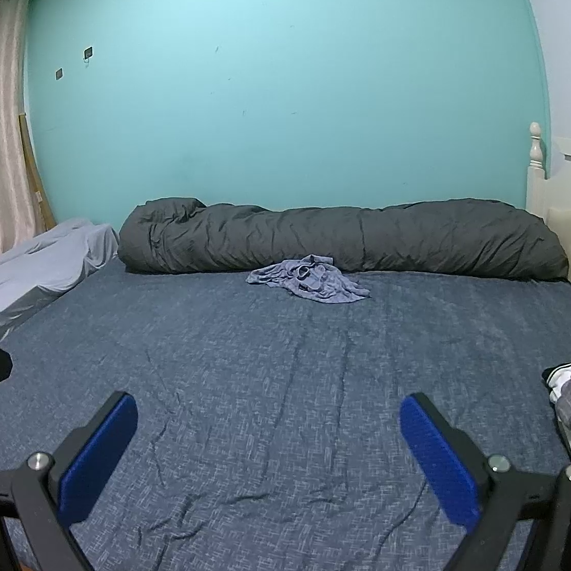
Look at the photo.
(1) Can you see whether the dark blue bedspread at pixel (268, 488) or the garment at pixel (310, 278) is farther from the camera? Format: JSON
Solution: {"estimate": "garment"}
(2) How long is the garment at pixel (310, 278) in cm? Format: JSON
Solution: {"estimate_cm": 33.3}
